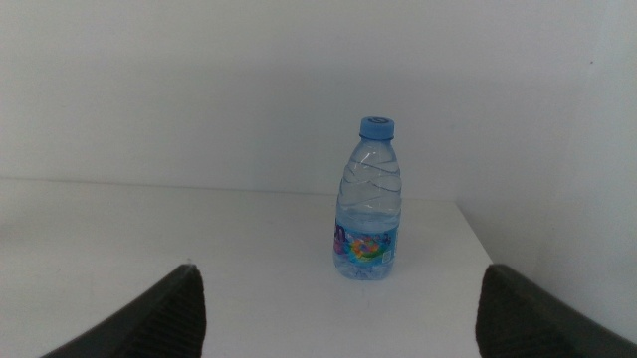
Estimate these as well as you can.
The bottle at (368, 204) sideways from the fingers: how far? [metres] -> right 0.041 m
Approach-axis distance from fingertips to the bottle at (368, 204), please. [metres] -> 0.301 m
